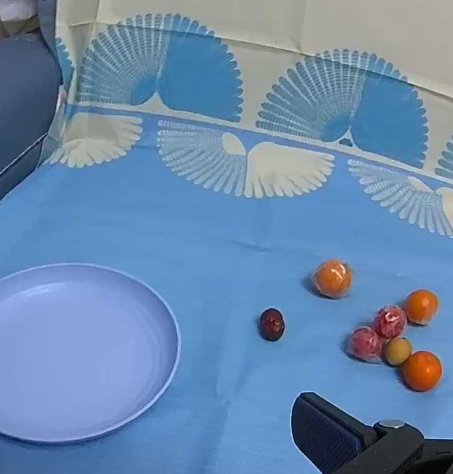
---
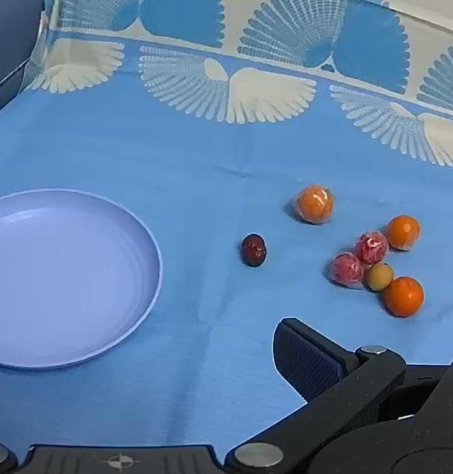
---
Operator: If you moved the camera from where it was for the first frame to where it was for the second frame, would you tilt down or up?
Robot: Down
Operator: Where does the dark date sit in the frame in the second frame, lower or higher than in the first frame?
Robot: Higher
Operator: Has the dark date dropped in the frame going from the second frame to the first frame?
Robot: Yes
